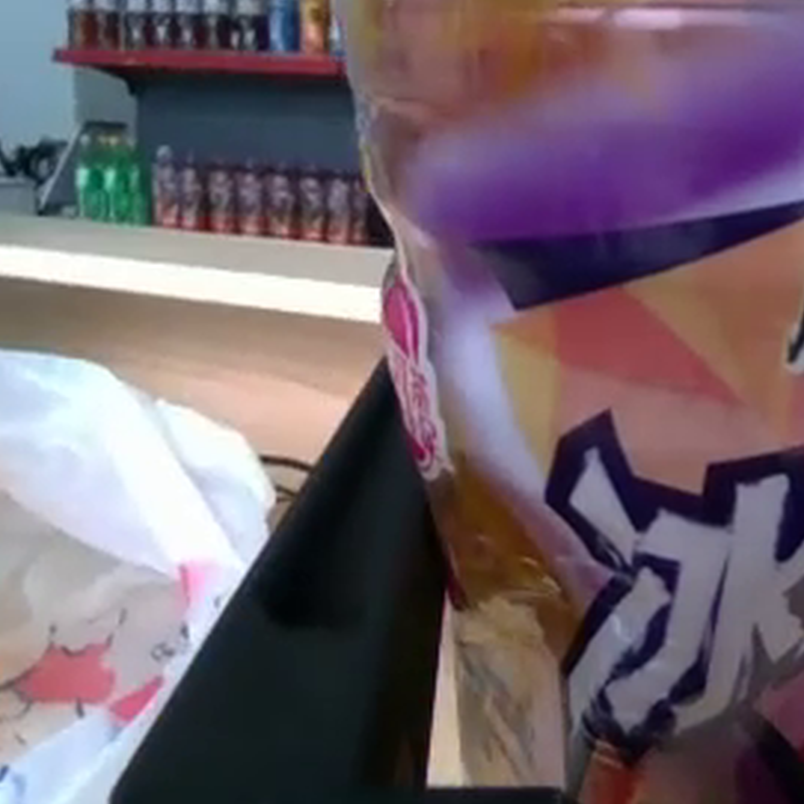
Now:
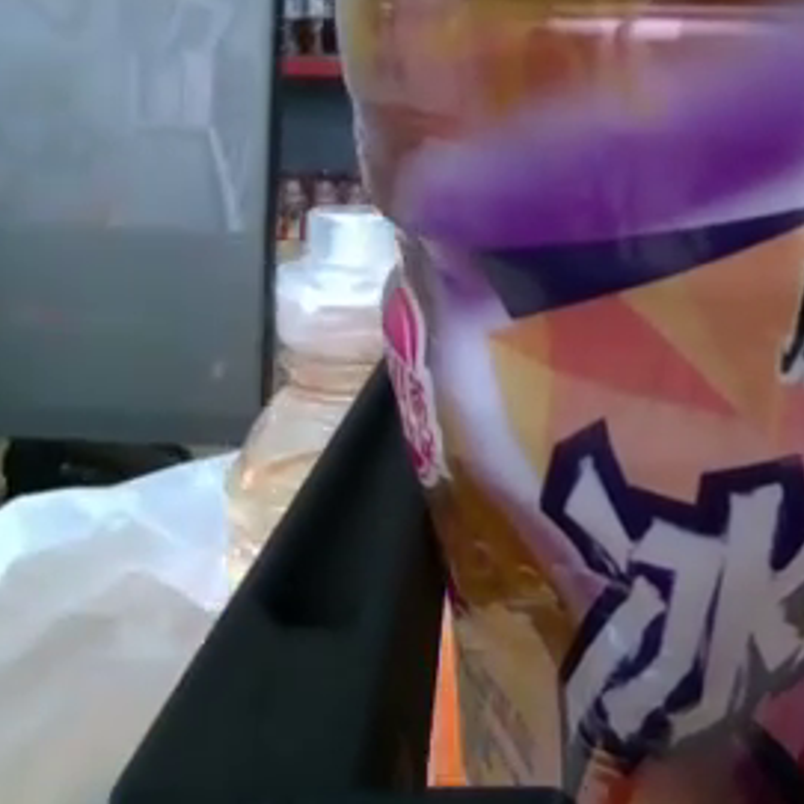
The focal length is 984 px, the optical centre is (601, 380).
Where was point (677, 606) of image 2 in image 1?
moved
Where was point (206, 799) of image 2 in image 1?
on the gripper
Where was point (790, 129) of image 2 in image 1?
on the gripper
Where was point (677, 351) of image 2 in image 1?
moved
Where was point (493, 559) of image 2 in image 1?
on the gripper
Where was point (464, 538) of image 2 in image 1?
on the gripper
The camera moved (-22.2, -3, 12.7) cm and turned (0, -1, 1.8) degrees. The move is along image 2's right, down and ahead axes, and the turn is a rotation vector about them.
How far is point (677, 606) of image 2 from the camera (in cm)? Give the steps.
Match in image 1: it moved, so can't triangulate
Depth ≈ 7.9 cm
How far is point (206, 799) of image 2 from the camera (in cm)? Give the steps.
Match in image 1: it moves with the camera, so can't triangulate
Depth ≈ 6.6 cm
